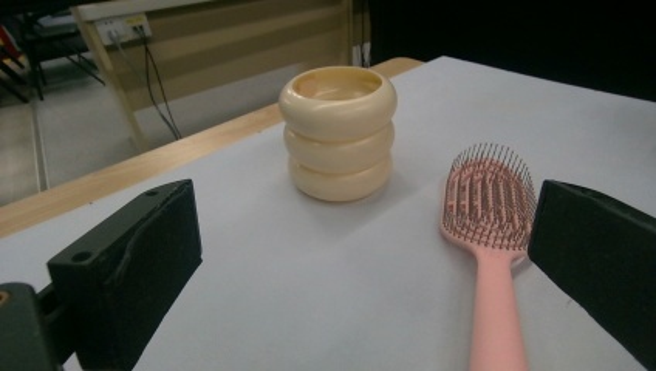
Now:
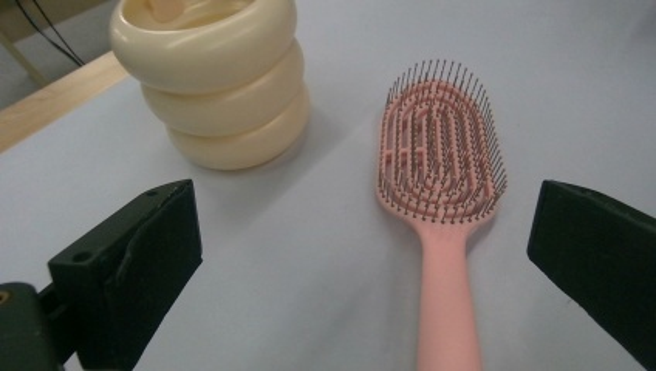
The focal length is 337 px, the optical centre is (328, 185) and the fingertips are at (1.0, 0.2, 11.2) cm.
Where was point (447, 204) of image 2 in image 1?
[496, 237]
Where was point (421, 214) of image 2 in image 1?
[476, 240]
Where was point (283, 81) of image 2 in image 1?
[380, 144]
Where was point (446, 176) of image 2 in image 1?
[495, 221]
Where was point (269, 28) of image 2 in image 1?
[377, 109]
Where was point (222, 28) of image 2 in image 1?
[348, 103]
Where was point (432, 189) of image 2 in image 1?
[484, 227]
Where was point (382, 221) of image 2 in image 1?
[444, 249]
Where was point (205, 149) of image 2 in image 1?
[316, 181]
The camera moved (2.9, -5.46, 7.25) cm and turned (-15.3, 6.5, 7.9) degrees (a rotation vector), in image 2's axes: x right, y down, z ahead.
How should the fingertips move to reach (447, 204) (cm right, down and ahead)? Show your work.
Same point in image 1: (496, 237)
Lens distortion: small
Without the rotation = (496, 237) rotated by (15.3, -6.5, -7.9) degrees = (450, 126)
Parallax in y = 126 - 204 = -78 px
Pixels from centre = 126 - 185 = -59 px
Depth = (focal length × move down - pixels from centre × move ahead) / parallax = (337 × (-5.46) - (-59) × 7.25) / (-78) = (-1840.02 - (-427.75)) / (-78) = -1412.27 / (-78) = 18.1 cm
Right of the camera = (x - centre x) × depth / focal length = (447 - 328) × 18.1 / 337 = 6.4 cm
Down from the camera = (y - centre y) × depth / focal length = (204 - 185) × 18.1 / 337 = 1.0 cm
From the fingertips = (right, down, depth) - fingertips = (6.4, 1.0, 18.1) - (1.0, 0.2, 11.2) = (5.4, 0.8, 6.9) cm
Between the fingers? no
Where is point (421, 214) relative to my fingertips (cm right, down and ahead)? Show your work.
Same point in image 1: (476, 240)
Lens distortion: small
Without the rotation = (476, 240) rotated by (15.3, -6.5, -7.9) degrees = (432, 132)
Parallax in y = 132 - 214 = -82 px
Pixels from centre = 132 - 185 = -53 px
Depth = (focal length × move down - pixels from centre × move ahead) / parallax = (337 × (-5.46) - (-53) × 7.25) / (-82) = (-1840.02 - (-384.25)) / (-82) = -1455.77 / (-82) = 17.8 cm
Right of the camera = (x - centre x) × depth / focal length = (421 - 328) × 17.8 / 337 = 4.9 cm
Down from the camera = (y - centre y) × depth / focal length = (214 - 185) × 17.8 / 337 = 1.5 cm
From the fingertips = (right, down, depth) - fingertips = (4.9, 1.5, 17.8) - (1.0, 0.2, 11.2) = (3.9, 1.3, 6.6) cm
Between the fingers? no
